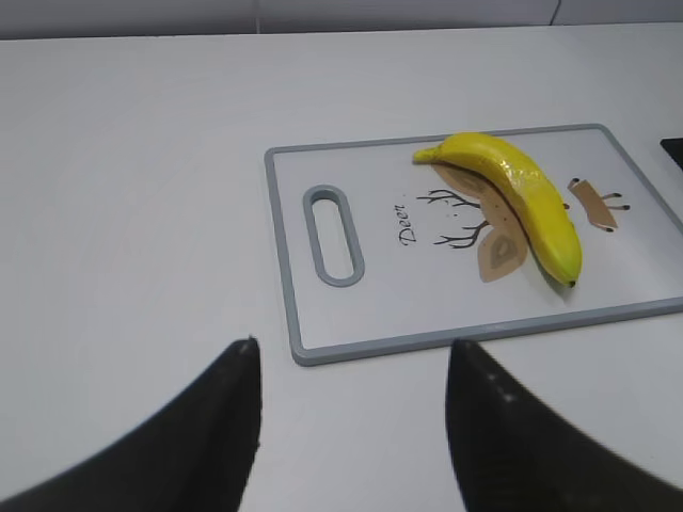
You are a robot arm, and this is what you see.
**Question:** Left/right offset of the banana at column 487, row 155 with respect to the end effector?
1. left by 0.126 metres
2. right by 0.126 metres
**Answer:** 2

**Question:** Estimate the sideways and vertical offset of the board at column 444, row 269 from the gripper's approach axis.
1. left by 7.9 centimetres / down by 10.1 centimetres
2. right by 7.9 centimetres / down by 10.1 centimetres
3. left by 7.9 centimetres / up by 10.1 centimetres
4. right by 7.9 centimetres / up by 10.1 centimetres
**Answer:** 2

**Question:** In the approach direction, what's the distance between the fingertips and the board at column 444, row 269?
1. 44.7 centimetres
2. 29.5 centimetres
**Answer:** 2

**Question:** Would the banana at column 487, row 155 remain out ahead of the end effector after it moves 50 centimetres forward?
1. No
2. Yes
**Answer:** 1

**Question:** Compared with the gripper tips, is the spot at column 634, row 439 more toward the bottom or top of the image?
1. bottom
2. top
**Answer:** 1

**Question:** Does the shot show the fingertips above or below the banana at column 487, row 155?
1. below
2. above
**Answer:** 1

